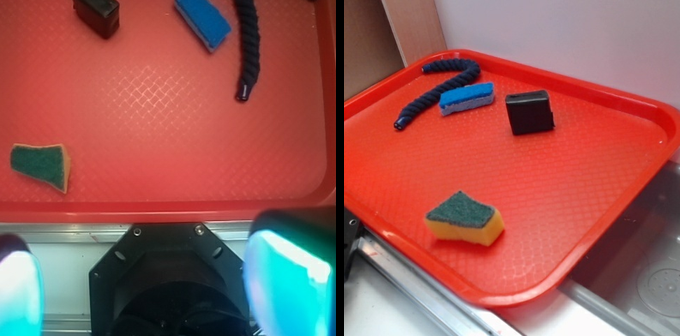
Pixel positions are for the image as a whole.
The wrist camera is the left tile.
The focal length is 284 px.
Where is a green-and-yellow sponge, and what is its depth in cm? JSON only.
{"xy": [41, 165], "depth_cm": 26.7}
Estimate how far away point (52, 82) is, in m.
0.286
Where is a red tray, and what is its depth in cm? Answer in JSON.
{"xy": [143, 112], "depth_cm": 28.7}
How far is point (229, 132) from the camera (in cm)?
28.8
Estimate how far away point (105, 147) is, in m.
0.283
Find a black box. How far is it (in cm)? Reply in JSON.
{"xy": [93, 5], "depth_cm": 25.1}
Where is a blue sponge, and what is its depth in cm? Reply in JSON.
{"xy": [201, 15], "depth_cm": 28.3}
